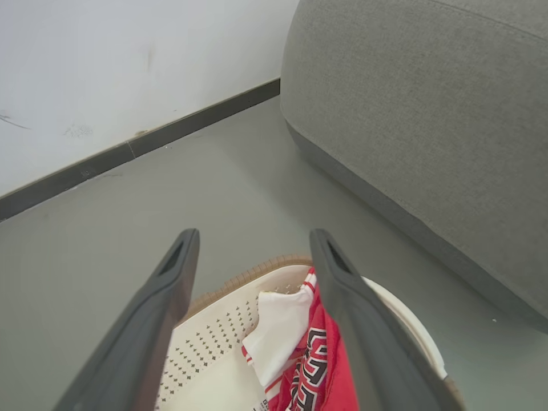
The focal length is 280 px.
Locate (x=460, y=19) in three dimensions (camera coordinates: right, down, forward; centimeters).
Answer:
(17.9, -17.9, 27.1)

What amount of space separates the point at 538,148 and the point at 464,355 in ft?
1.01

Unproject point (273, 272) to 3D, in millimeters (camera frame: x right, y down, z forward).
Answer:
(-1, 73, 298)

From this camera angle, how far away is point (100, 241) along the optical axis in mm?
499

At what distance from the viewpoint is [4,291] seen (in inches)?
16.97

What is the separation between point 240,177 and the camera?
607 millimetres

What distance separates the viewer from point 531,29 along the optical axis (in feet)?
0.79

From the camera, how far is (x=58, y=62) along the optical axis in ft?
1.47

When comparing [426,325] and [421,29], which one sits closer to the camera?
[421,29]

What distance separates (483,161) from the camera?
11.33 inches

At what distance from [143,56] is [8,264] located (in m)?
0.46

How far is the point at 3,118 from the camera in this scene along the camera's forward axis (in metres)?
0.44

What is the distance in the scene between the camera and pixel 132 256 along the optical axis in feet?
1.58

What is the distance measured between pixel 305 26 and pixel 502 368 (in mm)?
563

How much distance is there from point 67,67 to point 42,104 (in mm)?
80

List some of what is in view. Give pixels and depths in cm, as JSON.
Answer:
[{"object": "dark skirting strip", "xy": [84, 168], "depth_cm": 57.7}, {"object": "basket", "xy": [214, 347], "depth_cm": 33.9}]

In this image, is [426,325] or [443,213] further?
[426,325]

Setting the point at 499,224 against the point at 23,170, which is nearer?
the point at 499,224
